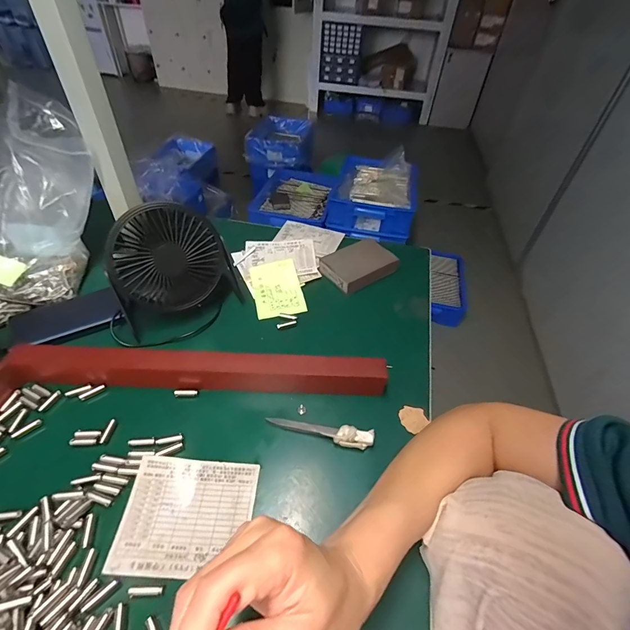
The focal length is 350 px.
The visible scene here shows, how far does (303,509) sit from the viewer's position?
11.92 inches

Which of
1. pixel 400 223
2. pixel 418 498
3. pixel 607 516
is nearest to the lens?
pixel 607 516

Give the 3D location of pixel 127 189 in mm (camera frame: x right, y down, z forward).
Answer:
(-843, -565, 1552)

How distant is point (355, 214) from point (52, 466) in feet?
3.650

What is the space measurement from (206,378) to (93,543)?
16.6 cm

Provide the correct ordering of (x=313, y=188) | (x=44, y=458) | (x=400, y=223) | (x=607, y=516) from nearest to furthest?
(x=607, y=516), (x=44, y=458), (x=400, y=223), (x=313, y=188)

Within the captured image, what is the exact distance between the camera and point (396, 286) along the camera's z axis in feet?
1.672

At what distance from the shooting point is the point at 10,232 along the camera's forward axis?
46.0 centimetres

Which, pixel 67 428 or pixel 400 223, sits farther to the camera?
pixel 400 223

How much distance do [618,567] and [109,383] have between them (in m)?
0.445

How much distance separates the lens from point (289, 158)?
1.899 metres

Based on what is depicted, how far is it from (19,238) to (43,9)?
0.273m

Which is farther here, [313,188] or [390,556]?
[313,188]

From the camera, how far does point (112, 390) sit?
14.94 inches

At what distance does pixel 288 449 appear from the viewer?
337 millimetres

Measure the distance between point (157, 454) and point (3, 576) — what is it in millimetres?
125

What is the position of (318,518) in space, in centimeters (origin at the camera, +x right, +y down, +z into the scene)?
(0.3, 17.6, 29.8)

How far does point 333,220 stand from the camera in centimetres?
128.2

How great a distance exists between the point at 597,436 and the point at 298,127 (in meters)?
2.248

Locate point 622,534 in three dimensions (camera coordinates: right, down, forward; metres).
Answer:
(0.172, 0.123, 0.193)

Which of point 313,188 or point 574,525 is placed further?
point 313,188

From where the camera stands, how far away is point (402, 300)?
498mm

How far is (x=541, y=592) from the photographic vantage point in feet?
0.600
